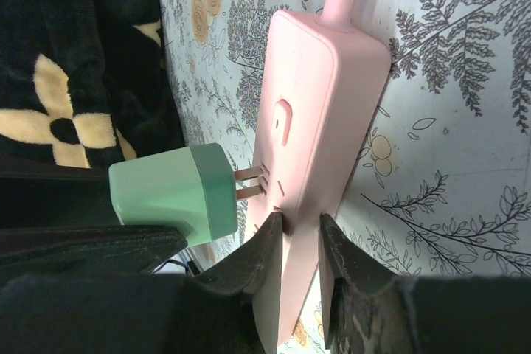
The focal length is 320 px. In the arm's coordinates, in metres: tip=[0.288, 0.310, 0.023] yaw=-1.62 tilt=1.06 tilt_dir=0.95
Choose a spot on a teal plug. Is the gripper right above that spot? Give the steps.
Teal plug: pixel (173, 191)
Spot straight below the gripper: (335, 208)
Gap right in the picture ~ -0.007 m
Gap up in the picture ~ 0.026 m
Picture right, in the arm's axes = (cos(yaw), sin(yaw)) = (cos(-1.62), sin(-1.62)) = (-0.049, -0.999)
Picture up, in the arm's axes = (-sin(yaw), cos(yaw)) = (0.999, -0.049)
Move = gap right * picture right + gap up * picture up = -0.007 * (-0.049, -0.999) + 0.026 * (0.999, -0.049) = (0.026, 0.006) m
Goal = tip + move = (0.288, 0.310) + (0.026, 0.006) = (0.314, 0.316) m
Distance to move = sqrt(0.026**2 + 0.006**2) = 0.027 m
Lined up (within 0.02 m)? 0.027 >= 0.02, so no
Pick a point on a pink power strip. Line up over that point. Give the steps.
Pink power strip: pixel (327, 63)
Spot straight below the gripper: (335, 208)
Gap right in the picture ~ 0.028 m, ignoring height (the point only appears left of the landing spot because of the viewpoint)
Gap up in the picture ~ 0.070 m
Picture right, in the arm's axes = (cos(yaw), sin(yaw)) = (cos(-1.62), sin(-1.62)) = (-0.049, -0.999)
Picture up, in the arm's axes = (-sin(yaw), cos(yaw)) = (0.999, -0.049)
Move = gap right * picture right + gap up * picture up = 0.028 * (-0.049, -0.999) + 0.070 * (0.999, -0.049) = (0.069, -0.031) m
Goal = tip + move = (0.288, 0.310) + (0.069, -0.031) = (0.357, 0.279) m
Distance to move = sqrt(0.069**2 + (-0.031)**2) = 0.076 m
Lined up before the move (within 0.02 m)? 0.076 >= 0.02, so no
